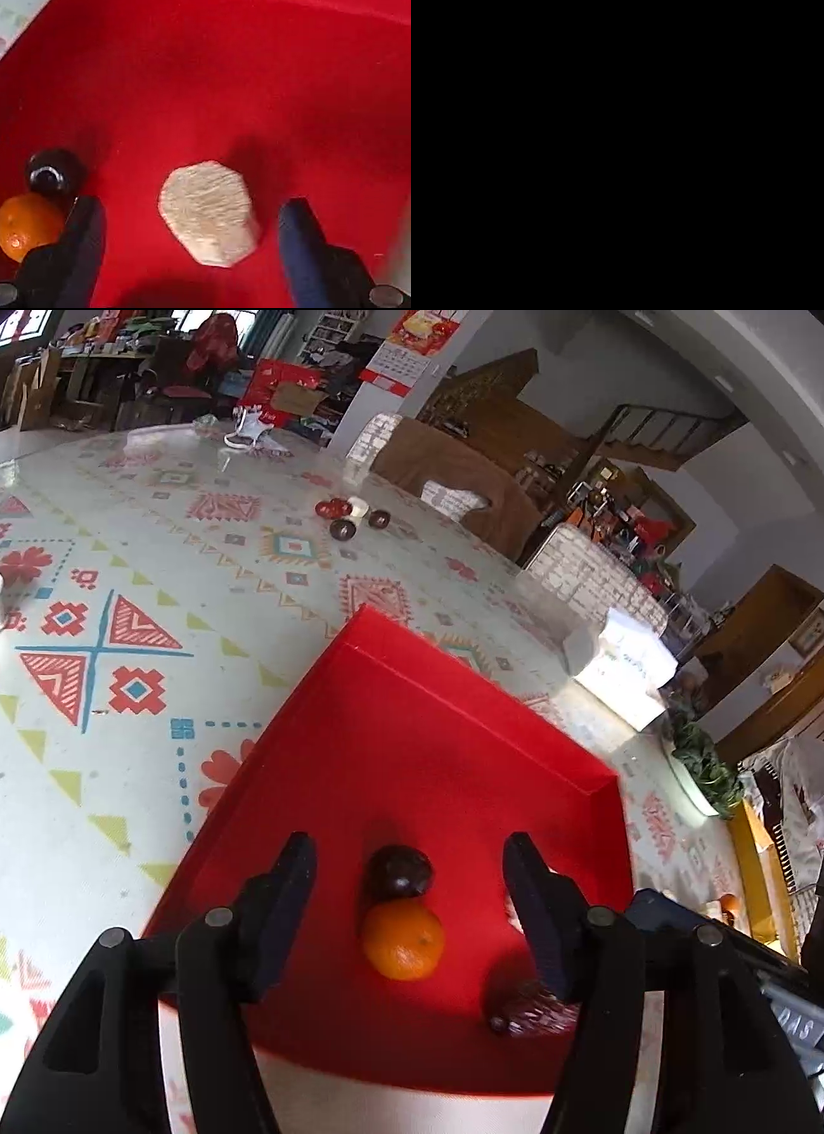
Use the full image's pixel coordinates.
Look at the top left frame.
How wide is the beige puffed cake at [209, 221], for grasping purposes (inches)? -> 1.2 inches
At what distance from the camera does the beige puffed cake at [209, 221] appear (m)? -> 0.155 metres
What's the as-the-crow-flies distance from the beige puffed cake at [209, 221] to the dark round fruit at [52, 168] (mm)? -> 86 millimetres
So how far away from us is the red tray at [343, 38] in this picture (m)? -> 0.208 metres
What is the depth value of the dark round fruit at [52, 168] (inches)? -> 8.0 inches
